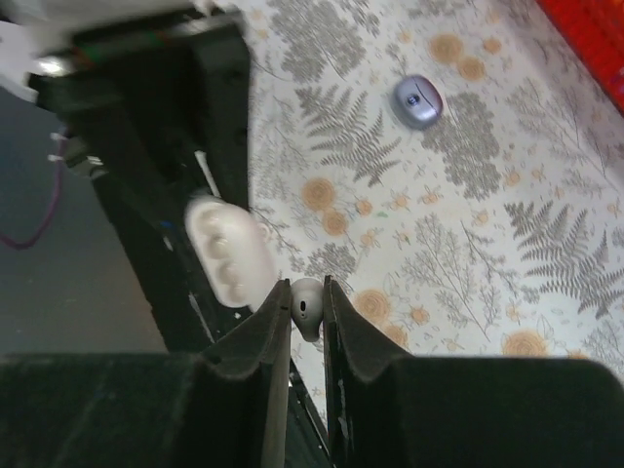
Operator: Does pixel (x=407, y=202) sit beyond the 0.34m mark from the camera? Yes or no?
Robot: Yes.
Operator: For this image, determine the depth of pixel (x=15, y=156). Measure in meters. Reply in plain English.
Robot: Relative to the camera, pixel (x=15, y=156) sits at a depth of 0.512m.
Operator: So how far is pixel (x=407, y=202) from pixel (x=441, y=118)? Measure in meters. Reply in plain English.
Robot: The real-world distance between pixel (x=407, y=202) and pixel (x=441, y=118) is approximately 0.110m.
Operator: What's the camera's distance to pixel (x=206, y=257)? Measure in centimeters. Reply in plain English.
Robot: Along the camera's viewing axis, pixel (x=206, y=257) is 19.9cm out.
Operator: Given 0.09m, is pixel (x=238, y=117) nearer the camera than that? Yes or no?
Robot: No.
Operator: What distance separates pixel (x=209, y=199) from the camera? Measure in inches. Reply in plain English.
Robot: Relative to the camera, pixel (x=209, y=199) sits at a depth of 7.7in.
